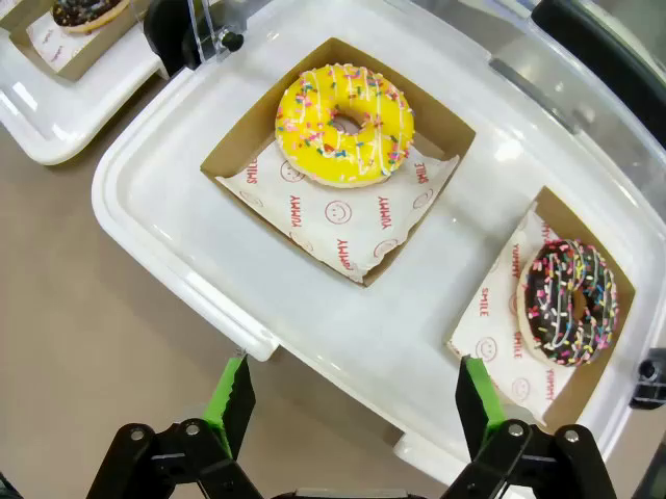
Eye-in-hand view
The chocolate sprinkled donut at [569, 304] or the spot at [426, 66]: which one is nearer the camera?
The chocolate sprinkled donut at [569, 304].
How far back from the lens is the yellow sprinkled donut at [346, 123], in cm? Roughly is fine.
25 cm.
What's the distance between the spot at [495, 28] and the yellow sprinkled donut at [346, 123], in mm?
173 mm.
